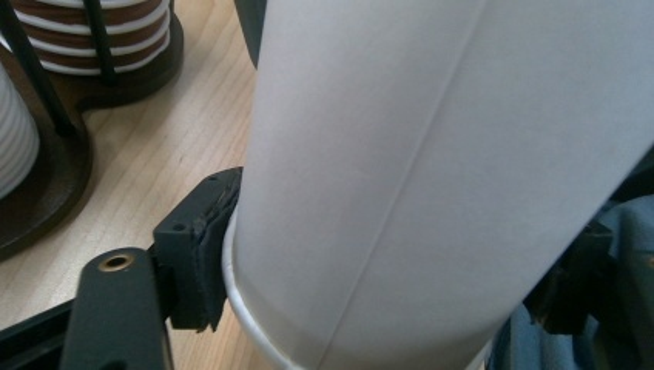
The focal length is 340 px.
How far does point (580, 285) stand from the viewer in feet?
0.225

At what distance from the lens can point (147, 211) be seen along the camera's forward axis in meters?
0.172

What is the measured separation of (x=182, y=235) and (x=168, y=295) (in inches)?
0.53

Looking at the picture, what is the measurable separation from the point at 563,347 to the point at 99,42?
0.278 meters

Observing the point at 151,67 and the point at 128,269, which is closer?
the point at 128,269

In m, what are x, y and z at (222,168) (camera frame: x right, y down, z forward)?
(-0.061, -0.009, 0.199)

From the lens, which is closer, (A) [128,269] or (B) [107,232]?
(A) [128,269]

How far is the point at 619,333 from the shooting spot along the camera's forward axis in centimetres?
6.1

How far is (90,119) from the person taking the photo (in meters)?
0.184

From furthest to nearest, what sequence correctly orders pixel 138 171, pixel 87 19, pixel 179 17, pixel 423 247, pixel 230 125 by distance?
pixel 179 17 → pixel 230 125 → pixel 138 171 → pixel 87 19 → pixel 423 247

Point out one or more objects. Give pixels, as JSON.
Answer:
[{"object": "cup wall", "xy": [431, 154]}]

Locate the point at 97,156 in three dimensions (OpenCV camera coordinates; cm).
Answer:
(-12.1, -1.5, 17.6)

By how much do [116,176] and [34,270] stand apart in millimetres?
54

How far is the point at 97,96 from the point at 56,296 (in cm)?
10.4

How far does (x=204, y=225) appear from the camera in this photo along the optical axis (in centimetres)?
7.3

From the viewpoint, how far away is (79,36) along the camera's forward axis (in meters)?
0.159

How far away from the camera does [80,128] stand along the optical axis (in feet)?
0.554

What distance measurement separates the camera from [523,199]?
0.046 meters
